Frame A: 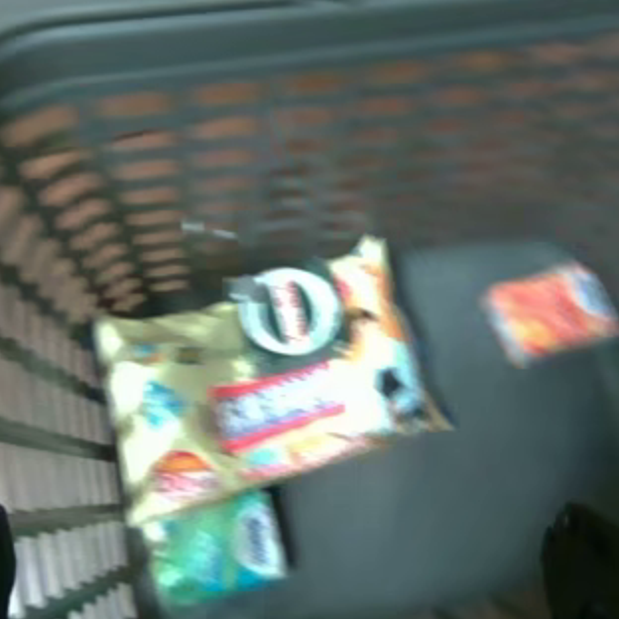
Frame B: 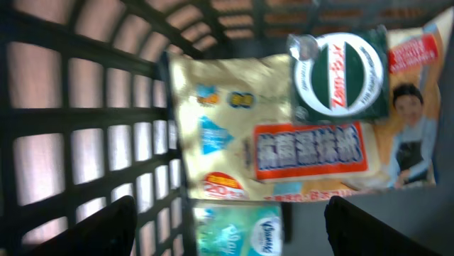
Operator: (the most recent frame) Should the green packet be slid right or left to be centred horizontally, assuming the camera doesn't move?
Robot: Left
